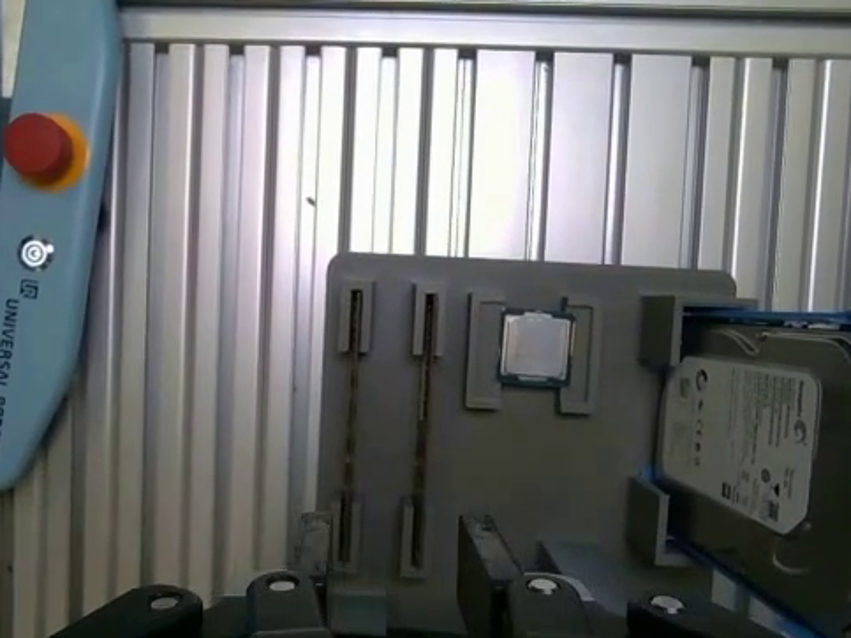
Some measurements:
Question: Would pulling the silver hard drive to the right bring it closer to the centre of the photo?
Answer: No.

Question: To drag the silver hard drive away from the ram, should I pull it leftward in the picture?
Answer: No.

